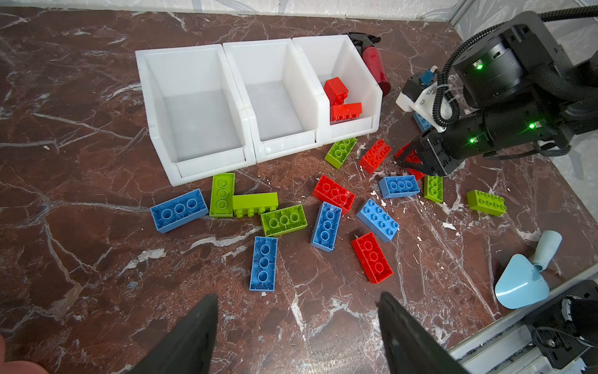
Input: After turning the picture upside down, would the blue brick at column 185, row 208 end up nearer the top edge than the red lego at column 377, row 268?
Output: no
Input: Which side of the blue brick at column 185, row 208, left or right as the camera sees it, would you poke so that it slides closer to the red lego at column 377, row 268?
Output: left
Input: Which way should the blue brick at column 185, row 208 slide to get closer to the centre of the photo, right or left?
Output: right
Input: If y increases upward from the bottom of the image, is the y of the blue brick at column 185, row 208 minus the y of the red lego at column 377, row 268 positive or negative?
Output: positive
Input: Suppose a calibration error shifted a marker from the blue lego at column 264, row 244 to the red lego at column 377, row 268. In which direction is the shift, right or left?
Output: right
